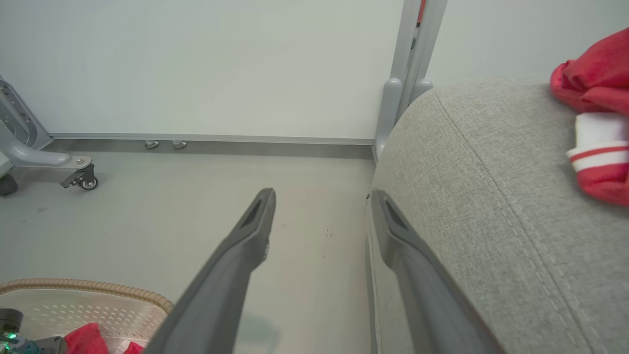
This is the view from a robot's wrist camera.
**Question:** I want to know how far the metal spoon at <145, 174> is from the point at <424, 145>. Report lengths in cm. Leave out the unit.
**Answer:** not in this picture

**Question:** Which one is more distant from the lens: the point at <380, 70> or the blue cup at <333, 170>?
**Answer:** no blue cup visible

